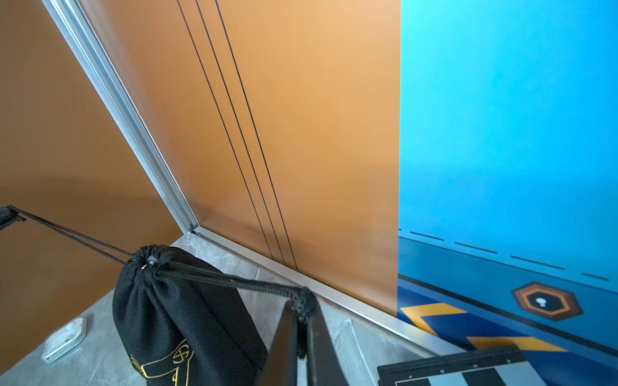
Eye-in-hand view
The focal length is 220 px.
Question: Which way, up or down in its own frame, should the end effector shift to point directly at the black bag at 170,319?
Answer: It's down.

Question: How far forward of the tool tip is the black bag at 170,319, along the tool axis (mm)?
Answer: Around 70 millimetres to go.

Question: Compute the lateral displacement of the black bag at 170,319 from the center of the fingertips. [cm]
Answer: 12.8 centimetres left, approximately.

